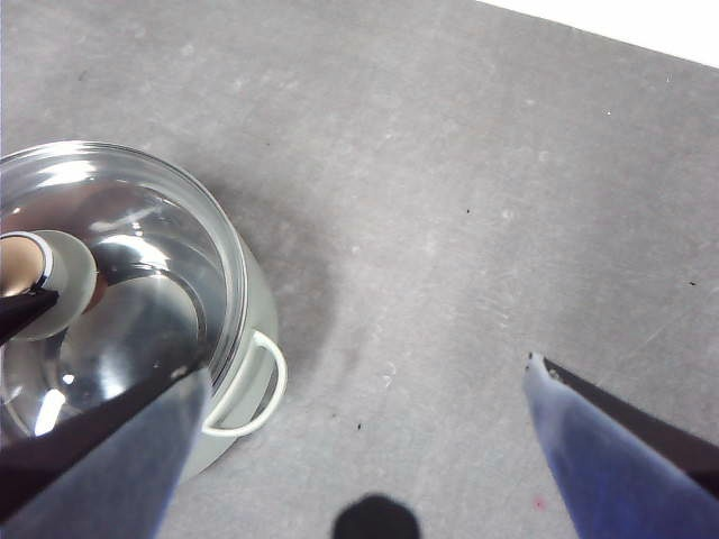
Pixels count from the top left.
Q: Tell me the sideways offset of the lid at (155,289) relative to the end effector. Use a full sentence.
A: The TCP must translate sideways to align with the lid at (155,289), by 7.5 inches to the left.
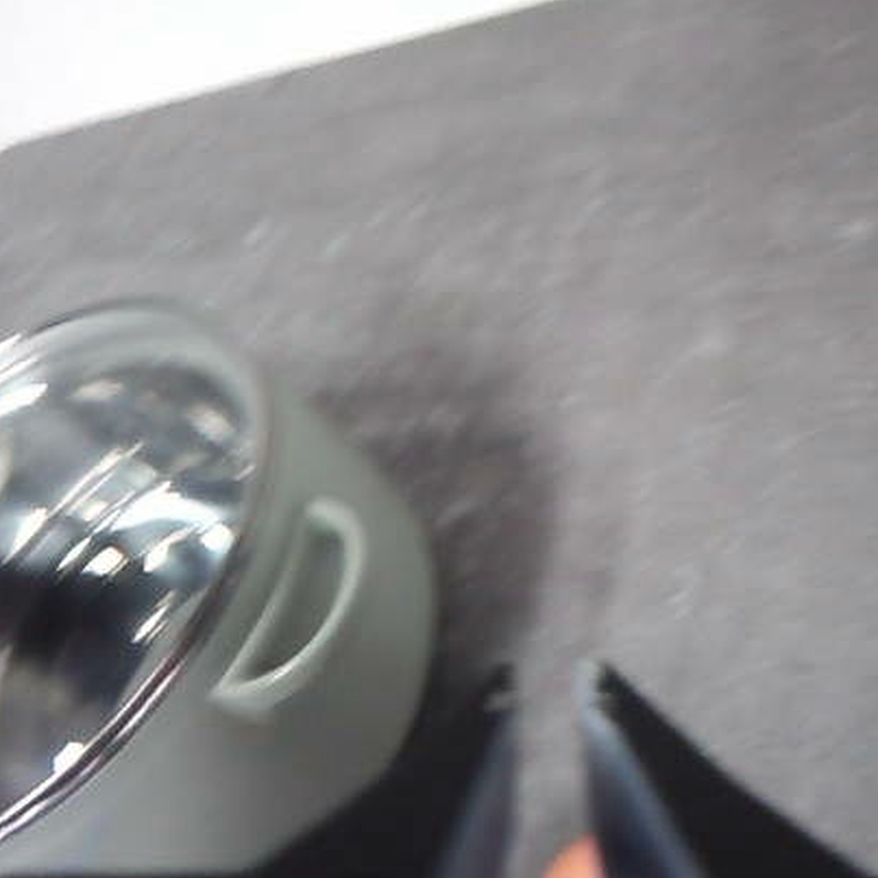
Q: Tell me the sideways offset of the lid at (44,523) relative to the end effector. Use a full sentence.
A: The TCP must translate sideways to align with the lid at (44,523), by 8.8 inches to the left.
